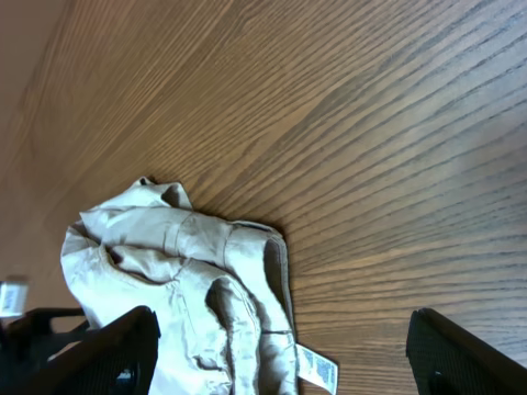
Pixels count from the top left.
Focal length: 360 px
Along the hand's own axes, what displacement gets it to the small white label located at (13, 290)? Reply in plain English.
The hand-frame displacement from the fingertips to the small white label located at (13, 290) is 303 mm left, 189 mm down and 242 mm forward.
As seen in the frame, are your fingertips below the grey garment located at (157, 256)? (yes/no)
Yes.
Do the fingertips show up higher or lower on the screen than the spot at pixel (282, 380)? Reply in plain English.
The fingertips are higher in the picture.
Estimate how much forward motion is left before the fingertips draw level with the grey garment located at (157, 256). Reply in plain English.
Counting only the direction the gripper points, the grey garment located at (157, 256) is ahead of the jaw tips by 204 mm.
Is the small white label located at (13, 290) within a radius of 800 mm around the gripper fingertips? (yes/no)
Yes.
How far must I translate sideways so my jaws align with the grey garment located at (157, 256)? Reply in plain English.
To line the gripper up with the grey garment located at (157, 256), it needs to move 117 mm left.
